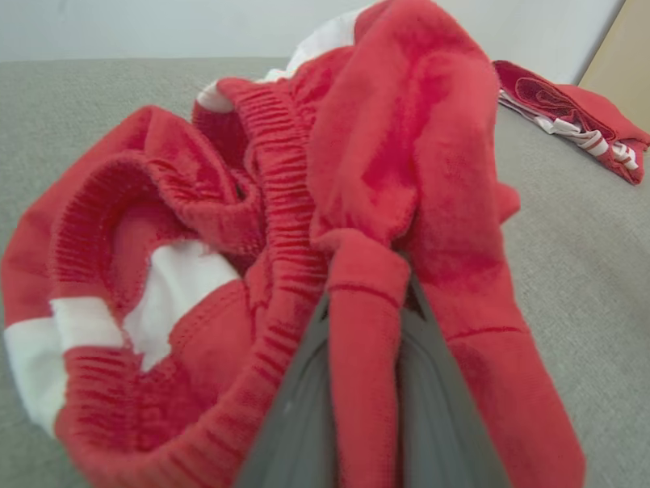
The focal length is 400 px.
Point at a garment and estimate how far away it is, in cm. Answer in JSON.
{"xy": [241, 208], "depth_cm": 10.8}
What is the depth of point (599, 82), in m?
1.040
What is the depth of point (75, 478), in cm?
8.6
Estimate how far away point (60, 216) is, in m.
0.105
